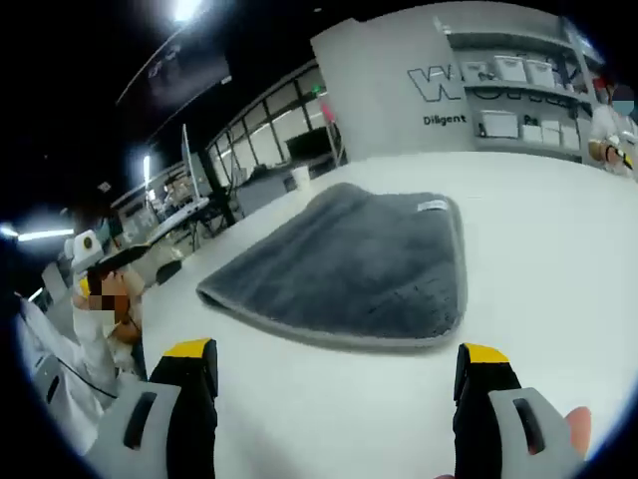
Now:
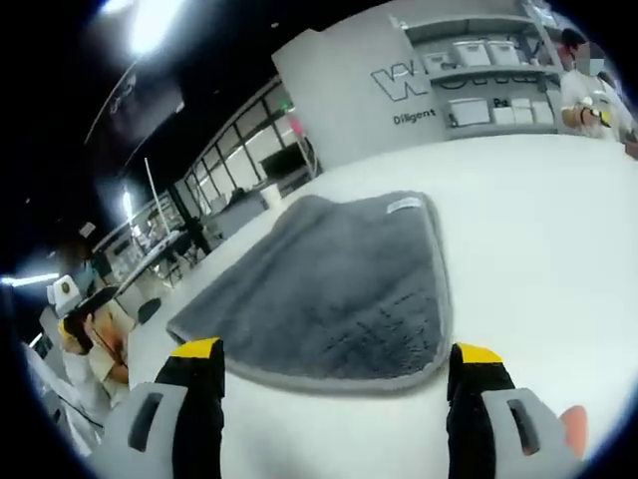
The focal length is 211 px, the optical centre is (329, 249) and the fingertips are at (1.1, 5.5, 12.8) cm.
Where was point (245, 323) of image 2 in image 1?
[289, 288]
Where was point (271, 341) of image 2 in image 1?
[314, 305]
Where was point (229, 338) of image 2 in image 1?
[272, 302]
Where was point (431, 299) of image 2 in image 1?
[452, 284]
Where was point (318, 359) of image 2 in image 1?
[359, 321]
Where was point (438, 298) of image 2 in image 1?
[457, 284]
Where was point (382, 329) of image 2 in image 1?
[414, 301]
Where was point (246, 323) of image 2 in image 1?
[290, 288]
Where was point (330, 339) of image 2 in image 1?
[370, 306]
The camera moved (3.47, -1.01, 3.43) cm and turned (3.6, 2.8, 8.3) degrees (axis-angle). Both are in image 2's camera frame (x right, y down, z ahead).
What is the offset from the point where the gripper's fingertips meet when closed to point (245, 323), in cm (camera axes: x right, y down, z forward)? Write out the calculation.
Match in image 1: (289, 288)
Lens distortion: too large to triangulate
Depth ≈ 19.7 cm
Right of the camera ≈ -8.7 cm
Down from the camera ≈ 7.7 cm
From the fingertips = (right, down, depth) - fingertips = (-8.7, 7.7, 19.7) - (1.1, 5.5, 12.8) = (-9.8, 2.2, 6.9) cm
Between the fingers? no
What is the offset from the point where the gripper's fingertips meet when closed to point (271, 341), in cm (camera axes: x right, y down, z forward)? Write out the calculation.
Match in image 1: (314, 305)
Lens distortion: too large to triangulate
Depth ≈ 16.5 cm
Right of the camera ≈ -5.0 cm
Down from the camera ≈ 8.0 cm
From the fingertips = (right, down, depth) - fingertips = (-5.0, 8.0, 16.5) - (1.1, 5.5, 12.8) = (-6.1, 2.5, 3.7) cm
Between the fingers? no
